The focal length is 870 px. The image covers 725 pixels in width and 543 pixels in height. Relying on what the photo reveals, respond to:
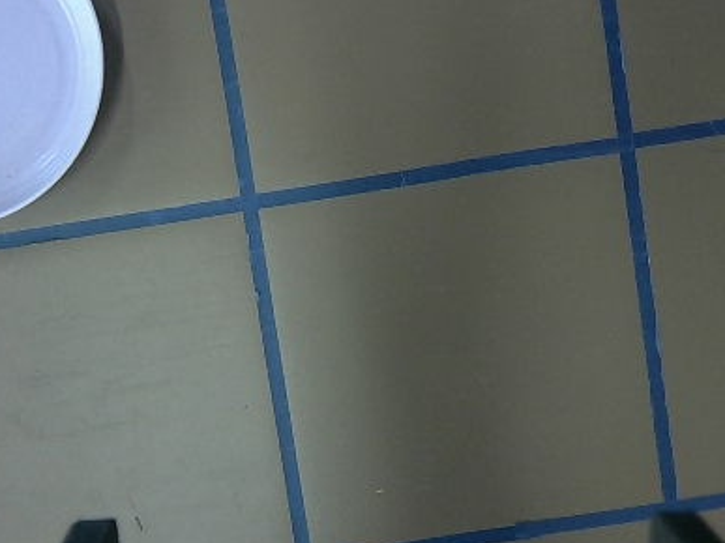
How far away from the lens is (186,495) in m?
0.565

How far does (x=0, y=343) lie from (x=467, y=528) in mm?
323

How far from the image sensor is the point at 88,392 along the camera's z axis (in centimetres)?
55.3

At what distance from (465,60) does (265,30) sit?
0.127 m

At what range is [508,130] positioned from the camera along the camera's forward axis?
1.793 feet

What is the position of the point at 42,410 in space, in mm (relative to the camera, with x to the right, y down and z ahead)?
(-206, 90, 553)

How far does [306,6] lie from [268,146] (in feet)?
0.297

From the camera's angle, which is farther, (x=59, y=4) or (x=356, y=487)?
(x=356, y=487)

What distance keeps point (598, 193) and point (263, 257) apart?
21.6 centimetres

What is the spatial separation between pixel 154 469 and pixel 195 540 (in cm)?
5.4

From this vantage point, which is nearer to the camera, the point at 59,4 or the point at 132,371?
the point at 59,4

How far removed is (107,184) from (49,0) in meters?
0.119

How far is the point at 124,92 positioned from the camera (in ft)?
1.742

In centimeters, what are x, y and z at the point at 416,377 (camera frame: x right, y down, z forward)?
(3.4, 6.7, 56.3)

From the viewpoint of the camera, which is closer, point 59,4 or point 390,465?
point 59,4

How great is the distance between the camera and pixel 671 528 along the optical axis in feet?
0.469

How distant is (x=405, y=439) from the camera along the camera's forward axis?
56.7 centimetres

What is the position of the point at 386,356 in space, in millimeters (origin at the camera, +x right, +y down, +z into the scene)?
(15, 54, 560)

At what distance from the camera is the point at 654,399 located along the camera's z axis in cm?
57.3

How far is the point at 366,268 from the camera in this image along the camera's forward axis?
55.3 cm

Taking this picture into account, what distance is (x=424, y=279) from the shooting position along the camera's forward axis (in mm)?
555
